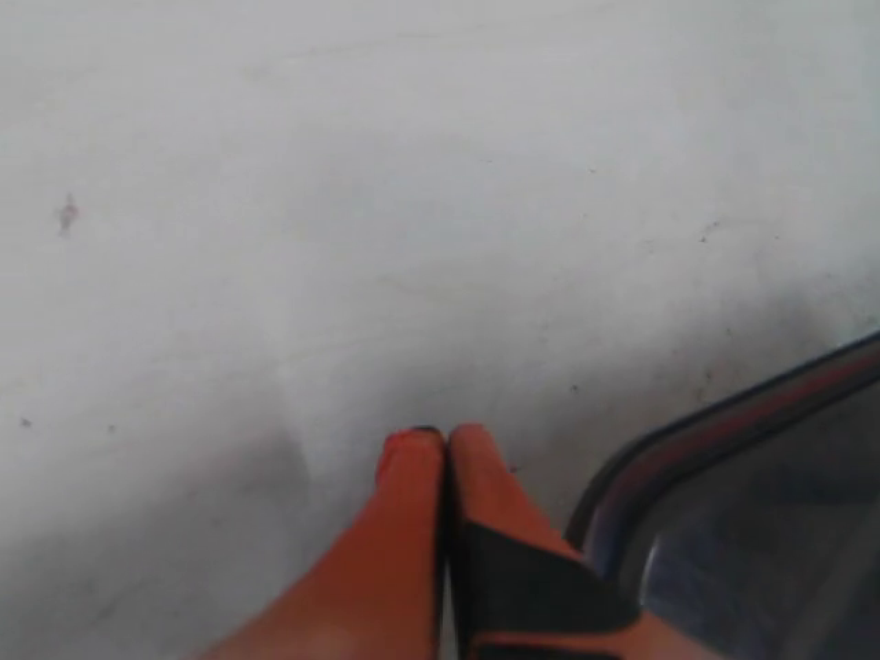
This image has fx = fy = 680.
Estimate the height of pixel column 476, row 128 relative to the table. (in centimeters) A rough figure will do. approximately 0 centimetres
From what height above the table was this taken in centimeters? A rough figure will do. approximately 14 centimetres
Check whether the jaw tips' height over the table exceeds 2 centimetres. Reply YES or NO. YES
